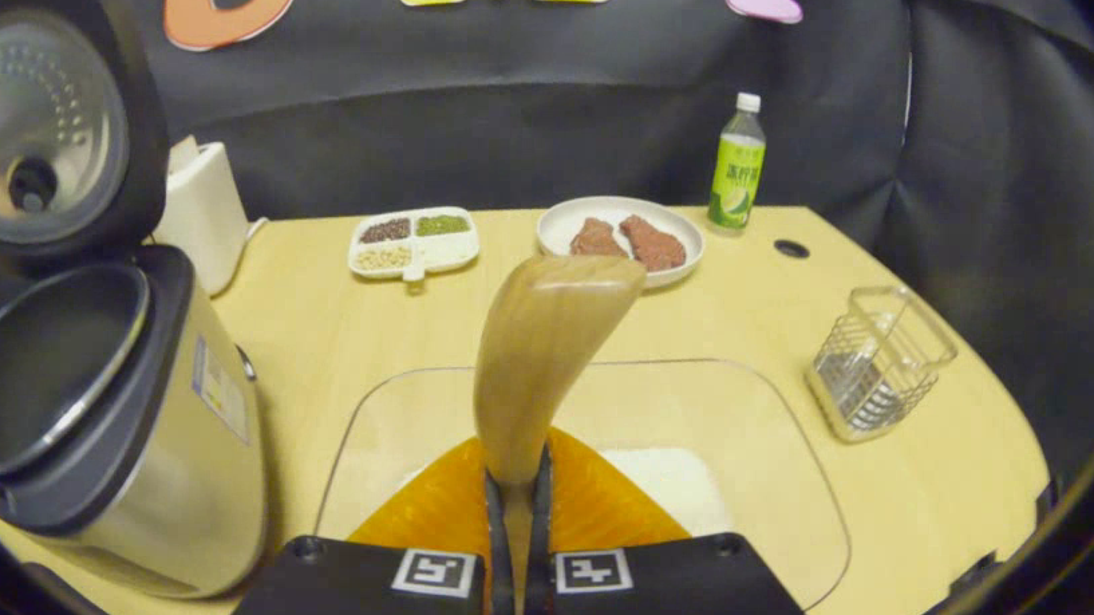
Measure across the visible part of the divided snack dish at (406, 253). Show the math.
Actual size ≈ 16.2 cm
Opposite edges: (347, 253), (477, 237)
Size in the image = √((477 - 347)² + (253 - 237)²) = 131 px
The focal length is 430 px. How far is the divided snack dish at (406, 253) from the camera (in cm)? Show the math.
Distance from the camera = focal length × actual size / size in the image = 430 × 16.2 / 131 = 53.2 cm
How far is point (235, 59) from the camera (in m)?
0.526
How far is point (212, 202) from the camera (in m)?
0.403
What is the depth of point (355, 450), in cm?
26.2
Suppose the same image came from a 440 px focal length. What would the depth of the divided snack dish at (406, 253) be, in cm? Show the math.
Distance from the camera = focal length × actual size / size in the image = 440 × 16.2 / 131 = 54.4 cm
